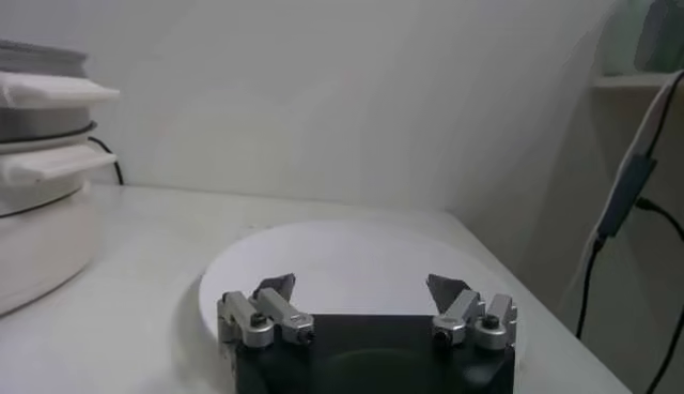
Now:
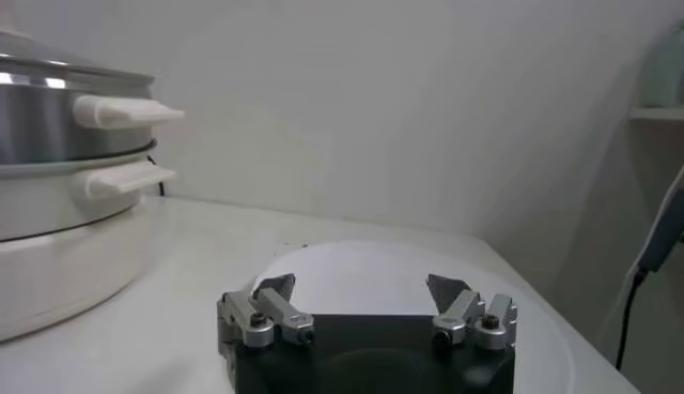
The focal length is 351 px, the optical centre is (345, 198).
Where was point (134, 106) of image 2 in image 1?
[53, 84]
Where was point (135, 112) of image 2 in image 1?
[54, 91]
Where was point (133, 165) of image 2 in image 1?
[67, 149]
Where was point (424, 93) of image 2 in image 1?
[387, 67]
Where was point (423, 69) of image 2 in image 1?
[385, 42]
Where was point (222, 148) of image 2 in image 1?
[181, 131]
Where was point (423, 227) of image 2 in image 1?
[392, 204]
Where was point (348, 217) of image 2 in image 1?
[317, 198]
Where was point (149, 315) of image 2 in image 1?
[95, 306]
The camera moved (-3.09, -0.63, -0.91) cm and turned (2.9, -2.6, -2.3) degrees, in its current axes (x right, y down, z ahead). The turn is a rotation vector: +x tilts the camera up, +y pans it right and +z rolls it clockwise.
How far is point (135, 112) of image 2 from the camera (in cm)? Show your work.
In image 1: (54, 91)
Lens distortion: small
With the camera's turn undone = (54, 91) rotated by (-2.9, 2.6, 2.3) degrees = (88, 103)
Parallax in x = 88 − 135 = -47 px
Pixels from centre = 88 − 345 = -257 px
Depth = (focal length × move right − pixels from centre × move ahead) / parallax = (351 × (-3.09) − (-257) × (-0.91)) / (-47) = (-1084.59 − 233.87) / (-47) = -1318.46 / (-47) = 28.1 cm
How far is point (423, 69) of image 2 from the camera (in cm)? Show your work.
In image 1: (385, 42)
Lens distortion: small
With the camera's turn undone = (385, 42) rotated by (-2.9, 2.6, 2.3) degrees = (406, 64)
Parallax in x = 406 − 423 = -17 px
Pixels from centre = 406 − 345 = 61 px
Depth = (focal length × move right − pixels from centre × move ahead) / parallax = (351 × (-3.09) − 61 × (-0.91)) / (-17) = (-1084.59 − (-55.51)) / (-17) = -1029.08 / (-17) = 60.5 cm
